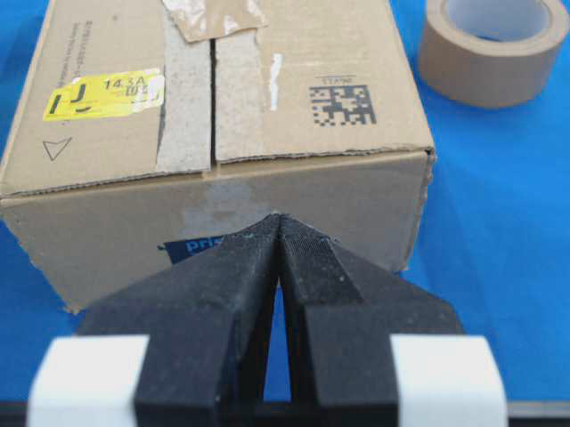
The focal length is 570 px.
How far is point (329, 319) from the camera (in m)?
0.070
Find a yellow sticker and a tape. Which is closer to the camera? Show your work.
Yellow sticker: pixel (121, 93), depth ≈ 27.8 cm
Tape: pixel (490, 51), depth ≈ 38.8 cm
Compare the depths: 27.8 < 38.8
Closer: yellow sticker
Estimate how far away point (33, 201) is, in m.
0.240
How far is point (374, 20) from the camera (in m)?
0.314
